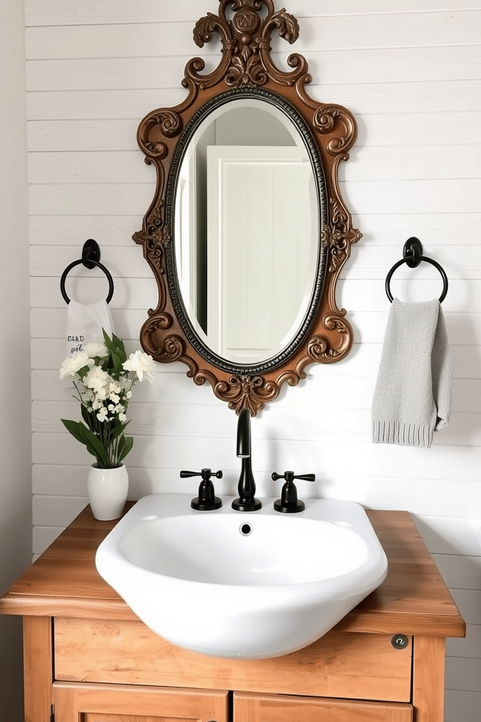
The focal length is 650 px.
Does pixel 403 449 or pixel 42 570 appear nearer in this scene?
pixel 42 570

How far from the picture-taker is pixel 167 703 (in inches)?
47.2

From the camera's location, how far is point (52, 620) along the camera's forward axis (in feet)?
4.00

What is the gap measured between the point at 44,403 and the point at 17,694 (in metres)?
0.73

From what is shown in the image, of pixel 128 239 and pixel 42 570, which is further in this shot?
pixel 128 239

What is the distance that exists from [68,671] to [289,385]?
0.78 meters

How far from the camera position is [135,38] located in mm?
1582

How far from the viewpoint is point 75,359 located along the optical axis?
1.48 m

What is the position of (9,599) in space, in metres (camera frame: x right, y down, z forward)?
(-0.42, 0.43, 1.19)

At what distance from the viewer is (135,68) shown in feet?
5.21

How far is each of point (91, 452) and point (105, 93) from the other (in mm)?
878

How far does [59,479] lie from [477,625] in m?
1.12

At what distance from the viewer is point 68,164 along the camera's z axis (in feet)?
5.34

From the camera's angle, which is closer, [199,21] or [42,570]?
[42,570]

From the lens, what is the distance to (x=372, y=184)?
1.54 m

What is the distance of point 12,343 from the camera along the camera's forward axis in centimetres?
158

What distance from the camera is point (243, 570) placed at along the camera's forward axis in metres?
1.42

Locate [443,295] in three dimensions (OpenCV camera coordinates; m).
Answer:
(0.47, -0.15, 1.49)

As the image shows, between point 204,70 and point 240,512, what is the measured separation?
1.06 m

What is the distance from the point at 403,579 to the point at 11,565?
3.07 ft

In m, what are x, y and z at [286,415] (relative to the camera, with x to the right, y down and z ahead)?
(0.11, 0.14, 1.61)
